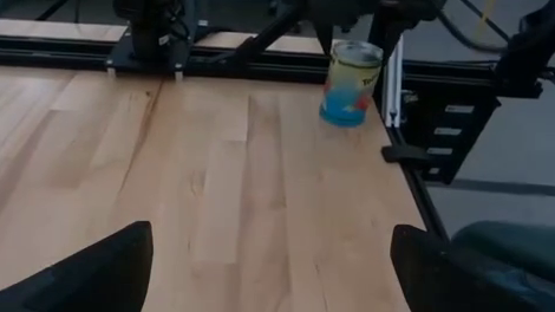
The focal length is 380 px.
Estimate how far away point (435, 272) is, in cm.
8.8
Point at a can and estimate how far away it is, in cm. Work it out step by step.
Location: (357, 56)
Edges: (342, 126), (360, 41)
Apparent size = √((360 − 342)² + (126 − 41)²) = 87 px
Physical size ≈ 11.3 cm
Depth = focal length × physical size ÷ apparent size = 380 × 11.3 ÷ 87 = 49.4 cm
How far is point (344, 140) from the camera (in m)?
0.519
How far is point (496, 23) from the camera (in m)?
2.953
